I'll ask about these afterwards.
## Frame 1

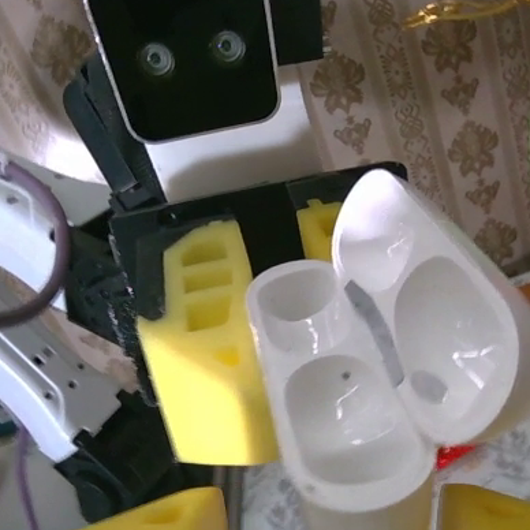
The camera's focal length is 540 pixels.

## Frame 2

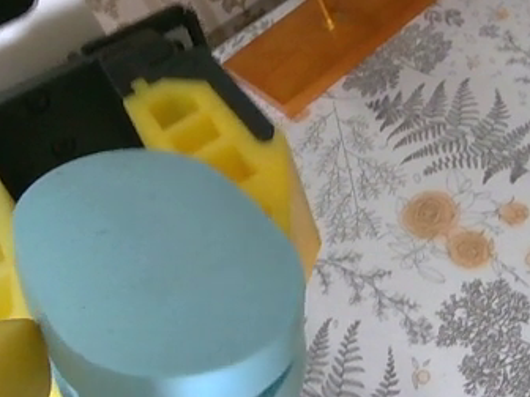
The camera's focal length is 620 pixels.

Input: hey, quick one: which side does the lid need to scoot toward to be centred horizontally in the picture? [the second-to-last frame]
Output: Left
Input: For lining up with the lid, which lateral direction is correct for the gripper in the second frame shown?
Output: Left
